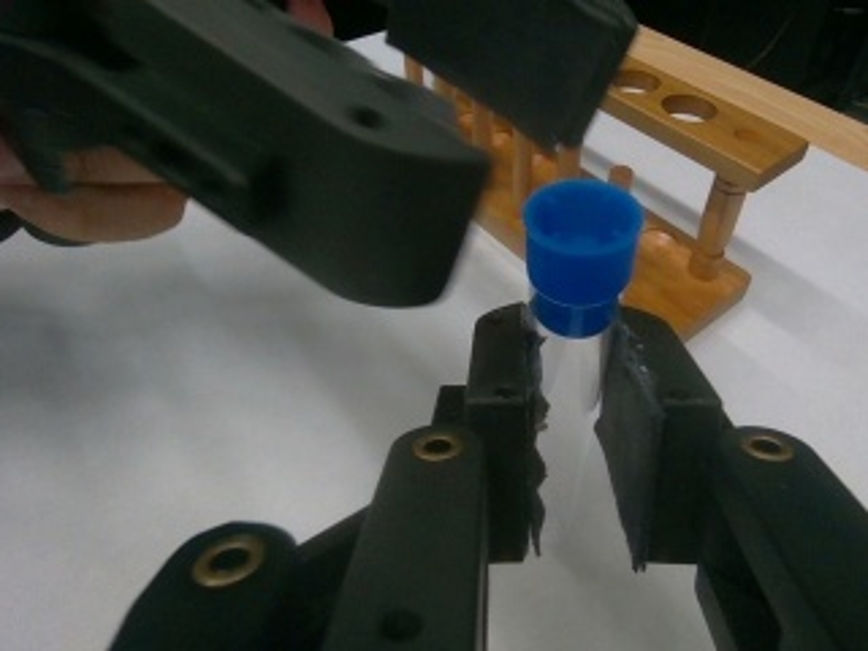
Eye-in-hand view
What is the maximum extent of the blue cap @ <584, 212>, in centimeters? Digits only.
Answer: 2
